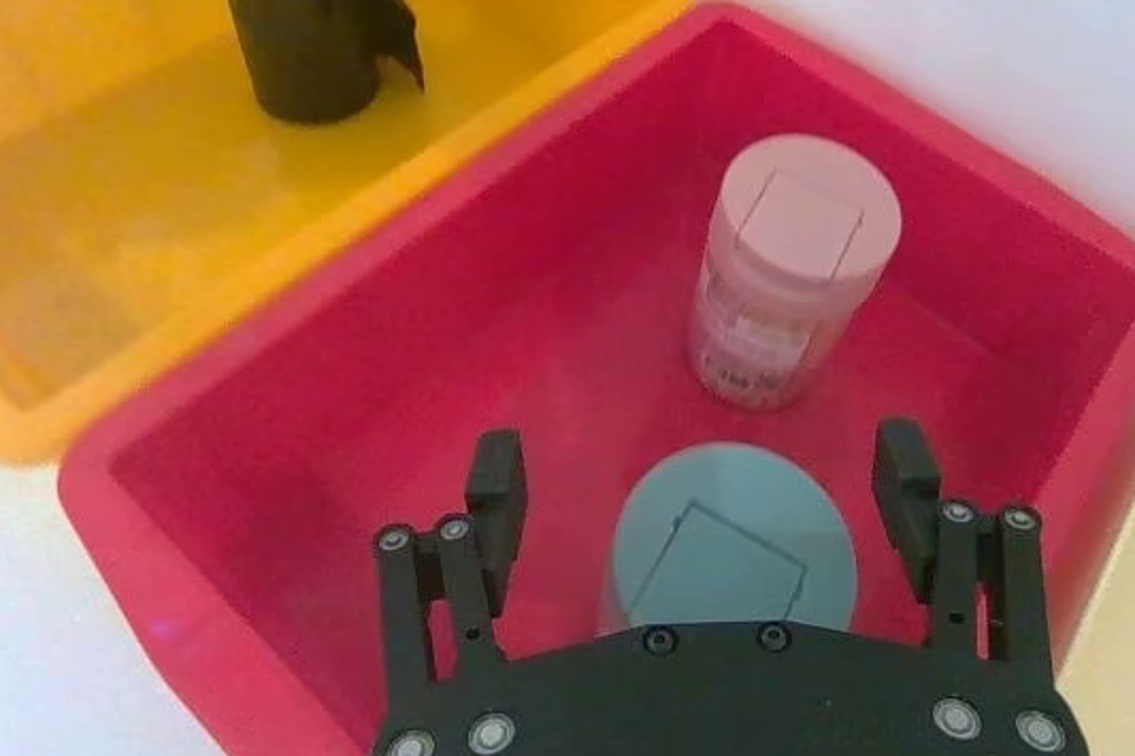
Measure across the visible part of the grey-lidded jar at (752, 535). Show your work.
Actual size ≈ 4.8 cm
Opposite edges: (617, 533), (849, 538)
Size in the image = sqrt((849 - 617)^2 + (538 - 533)^2) = 232 px
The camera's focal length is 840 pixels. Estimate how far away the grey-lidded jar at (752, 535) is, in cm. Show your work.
Depth = focal length * actual size / size in the image = 840 * 4.8 / 232 = 17.4 cm
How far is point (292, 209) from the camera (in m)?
0.299
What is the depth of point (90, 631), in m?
0.218
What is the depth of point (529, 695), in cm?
10.6
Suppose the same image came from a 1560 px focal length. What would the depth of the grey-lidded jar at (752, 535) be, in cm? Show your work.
Depth = focal length * actual size / size in the image = 1560 * 4.8 / 232 = 32.3 cm
